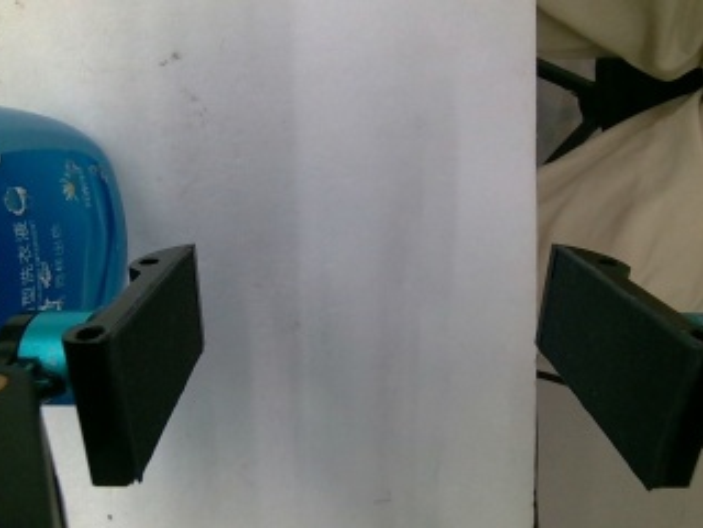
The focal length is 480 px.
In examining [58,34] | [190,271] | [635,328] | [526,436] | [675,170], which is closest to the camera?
[635,328]

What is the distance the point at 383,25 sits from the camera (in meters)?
0.159

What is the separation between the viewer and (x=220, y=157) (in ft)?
0.542

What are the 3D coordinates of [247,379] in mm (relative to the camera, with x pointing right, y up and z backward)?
(-40, -44, -181)

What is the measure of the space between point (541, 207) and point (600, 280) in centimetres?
26.0

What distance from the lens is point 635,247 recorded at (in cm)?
30.2

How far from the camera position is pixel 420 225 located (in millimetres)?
173

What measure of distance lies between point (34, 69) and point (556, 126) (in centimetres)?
76.0

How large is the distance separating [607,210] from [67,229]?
1.009 ft

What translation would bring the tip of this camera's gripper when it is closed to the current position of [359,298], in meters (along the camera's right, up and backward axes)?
(-0.002, -0.005, -0.063)

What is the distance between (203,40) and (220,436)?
5.75 inches

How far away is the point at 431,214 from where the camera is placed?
17.2 centimetres

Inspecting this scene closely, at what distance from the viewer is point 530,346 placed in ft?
0.601

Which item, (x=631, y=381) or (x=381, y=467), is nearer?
(x=631, y=381)

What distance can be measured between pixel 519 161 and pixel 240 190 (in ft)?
0.324

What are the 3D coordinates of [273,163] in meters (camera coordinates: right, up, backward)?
(-0.028, 0.035, -0.166)

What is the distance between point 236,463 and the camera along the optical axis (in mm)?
188

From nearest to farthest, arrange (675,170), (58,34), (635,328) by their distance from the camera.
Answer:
(635,328) → (58,34) → (675,170)

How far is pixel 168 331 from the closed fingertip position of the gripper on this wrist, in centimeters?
4.7

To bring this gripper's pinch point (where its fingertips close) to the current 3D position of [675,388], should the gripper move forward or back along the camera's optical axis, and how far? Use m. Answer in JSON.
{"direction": "back", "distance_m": 0.040}

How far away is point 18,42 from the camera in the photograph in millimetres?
155

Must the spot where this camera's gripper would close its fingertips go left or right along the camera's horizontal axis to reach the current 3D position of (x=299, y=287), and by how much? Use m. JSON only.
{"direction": "left", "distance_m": 0.023}

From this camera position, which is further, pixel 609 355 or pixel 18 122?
pixel 18 122

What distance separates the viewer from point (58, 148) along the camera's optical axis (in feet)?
0.434

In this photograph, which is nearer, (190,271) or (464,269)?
(190,271)

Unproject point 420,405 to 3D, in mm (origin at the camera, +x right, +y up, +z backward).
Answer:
(27, -55, -186)

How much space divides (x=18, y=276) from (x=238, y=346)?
0.268 feet
